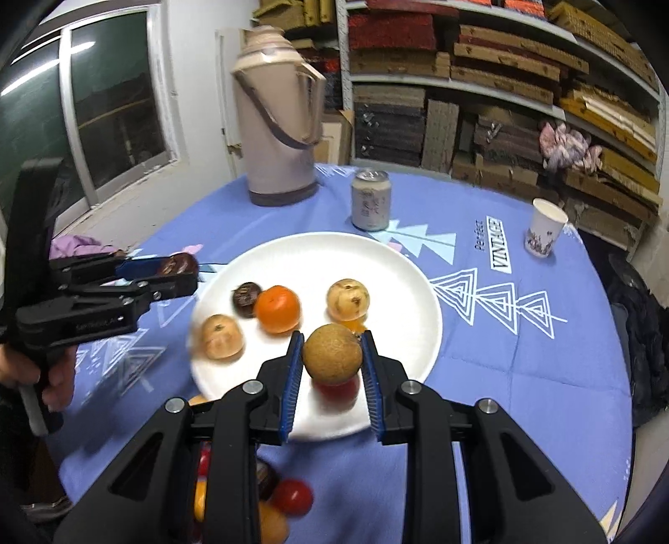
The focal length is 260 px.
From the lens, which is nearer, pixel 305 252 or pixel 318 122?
pixel 305 252

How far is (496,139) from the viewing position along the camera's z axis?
0.929m

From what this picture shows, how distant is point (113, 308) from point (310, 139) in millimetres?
453

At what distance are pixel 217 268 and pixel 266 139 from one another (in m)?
0.253

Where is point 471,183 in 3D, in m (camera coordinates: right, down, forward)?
(0.732, -0.478, 1.125)

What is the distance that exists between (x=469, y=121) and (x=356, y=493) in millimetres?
1545

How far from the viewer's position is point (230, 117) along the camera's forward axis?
128.6cm

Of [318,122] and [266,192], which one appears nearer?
[318,122]

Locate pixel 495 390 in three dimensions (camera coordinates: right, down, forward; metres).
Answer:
(0.160, 0.112, 0.194)

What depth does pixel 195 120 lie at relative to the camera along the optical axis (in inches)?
44.09

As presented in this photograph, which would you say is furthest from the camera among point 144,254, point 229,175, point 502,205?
point 229,175

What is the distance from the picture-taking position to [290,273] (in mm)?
329

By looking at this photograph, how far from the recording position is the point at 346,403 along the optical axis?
0.185 metres

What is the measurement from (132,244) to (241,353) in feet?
4.167

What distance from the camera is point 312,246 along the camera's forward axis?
34.3 centimetres

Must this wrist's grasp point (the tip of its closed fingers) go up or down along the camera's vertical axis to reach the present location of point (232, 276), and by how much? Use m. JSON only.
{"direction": "up", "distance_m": 0.035}

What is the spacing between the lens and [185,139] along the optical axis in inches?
44.46

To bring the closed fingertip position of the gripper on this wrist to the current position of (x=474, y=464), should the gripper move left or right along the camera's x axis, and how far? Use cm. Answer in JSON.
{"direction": "right", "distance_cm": 3.8}

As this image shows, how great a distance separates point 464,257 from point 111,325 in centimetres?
40.9

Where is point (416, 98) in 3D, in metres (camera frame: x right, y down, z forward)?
(0.433, -0.891, 1.023)

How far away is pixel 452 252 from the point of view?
35.8cm

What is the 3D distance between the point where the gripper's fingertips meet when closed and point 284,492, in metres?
0.120

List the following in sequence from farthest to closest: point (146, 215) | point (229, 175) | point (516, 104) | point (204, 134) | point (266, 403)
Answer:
point (229, 175), point (204, 134), point (146, 215), point (516, 104), point (266, 403)

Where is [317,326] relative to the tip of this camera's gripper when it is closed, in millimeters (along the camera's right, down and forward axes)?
(-15, 17, 136)

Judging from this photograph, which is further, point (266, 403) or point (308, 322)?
point (308, 322)

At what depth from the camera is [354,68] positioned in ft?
3.358

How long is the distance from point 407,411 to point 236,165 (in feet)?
5.684
